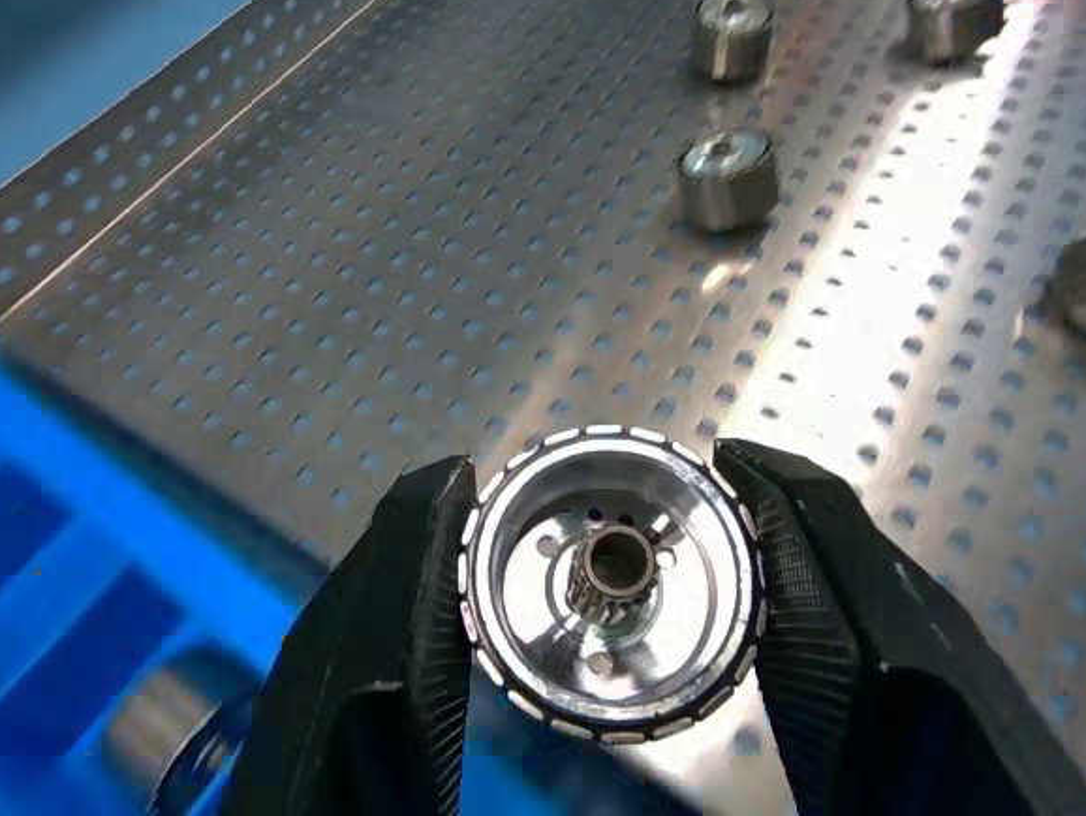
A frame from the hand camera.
In the real world, how wide is the roller in m? Leave out the unit.
0.036
Estimate how far from the lens the roller is. Answer in m. Leave out the unit.
0.093
